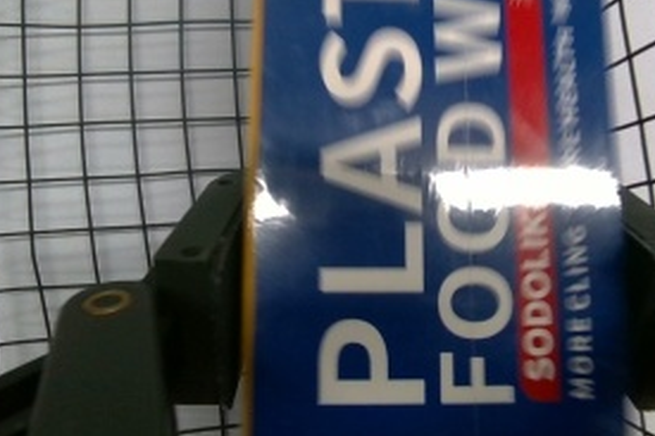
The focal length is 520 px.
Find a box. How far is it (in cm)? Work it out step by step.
Location: (437, 299)
Edges: (248, 197), (618, 197)
Apparent size = 618 − 248 = 370 px
Real size ≈ 5.6 cm
Depth = focal length × real size / apparent size = 520 × 5.6 / 370 = 7.9 cm
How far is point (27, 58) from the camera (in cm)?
14.5
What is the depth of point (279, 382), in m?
0.07
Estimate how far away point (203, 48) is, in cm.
14.8
